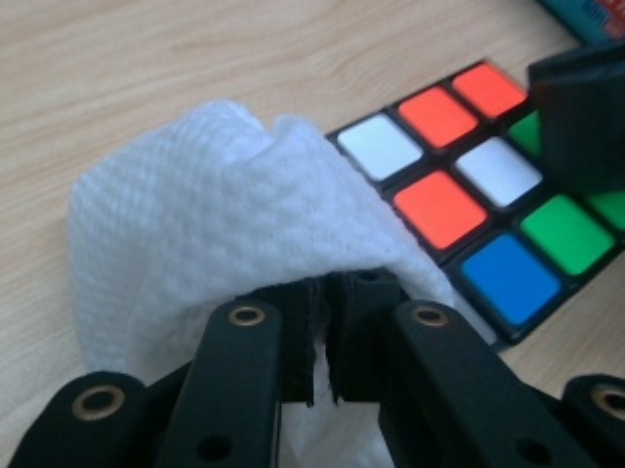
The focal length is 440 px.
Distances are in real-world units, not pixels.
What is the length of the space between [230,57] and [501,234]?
14.3cm

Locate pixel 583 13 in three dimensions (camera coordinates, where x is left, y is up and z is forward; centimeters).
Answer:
(-12.9, 10.6, 22.1)

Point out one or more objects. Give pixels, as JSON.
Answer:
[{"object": "folded tissue", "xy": [230, 215]}]

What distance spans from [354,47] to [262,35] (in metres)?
0.043

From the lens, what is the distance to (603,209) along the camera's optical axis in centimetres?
9.7

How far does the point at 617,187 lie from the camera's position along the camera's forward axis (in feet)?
0.297

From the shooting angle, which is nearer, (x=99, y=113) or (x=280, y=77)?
(x=99, y=113)

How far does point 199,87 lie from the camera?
0.573 ft

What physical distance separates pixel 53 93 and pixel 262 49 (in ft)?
0.291

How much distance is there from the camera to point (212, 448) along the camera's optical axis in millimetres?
46

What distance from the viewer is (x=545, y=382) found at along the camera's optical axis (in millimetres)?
137

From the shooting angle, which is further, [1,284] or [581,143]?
[1,284]

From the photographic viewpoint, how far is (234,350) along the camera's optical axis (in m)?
0.059

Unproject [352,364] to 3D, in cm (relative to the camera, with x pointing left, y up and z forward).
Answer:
(-0.6, -2.1, 7.2)

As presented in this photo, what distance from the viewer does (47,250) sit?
0.427ft

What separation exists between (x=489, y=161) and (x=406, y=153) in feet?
0.062

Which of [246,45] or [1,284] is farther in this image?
[246,45]

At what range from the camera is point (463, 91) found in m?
0.109
